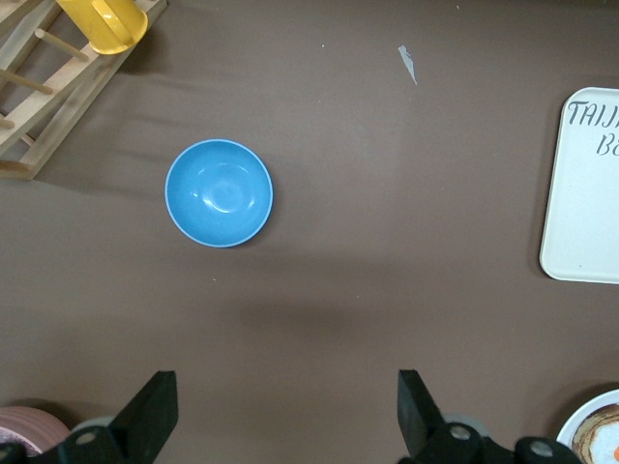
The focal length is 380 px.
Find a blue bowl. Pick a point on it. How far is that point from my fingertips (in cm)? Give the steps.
Where the fingertips would meet: pixel (289, 377), depth ~ 16.4 cm
Blue bowl: pixel (218, 183), depth ~ 50.3 cm
Ahead = object depth - fingertip depth = 50.3 - 16.4 = 33.9 cm
Right of the fingertips ~ -11.7 cm
Down from the fingertips ~ -13.4 cm
Total distance = sqrt(ahead**2 + right**2 + down**2) = sqrt(33.9**2 + (-11.7)**2 + (-13.4)**2) = 38.3 cm
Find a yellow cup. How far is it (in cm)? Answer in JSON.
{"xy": [112, 24], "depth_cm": 39.5}
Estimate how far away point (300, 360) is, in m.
0.553
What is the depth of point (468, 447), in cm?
9.7
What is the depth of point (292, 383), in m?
0.558
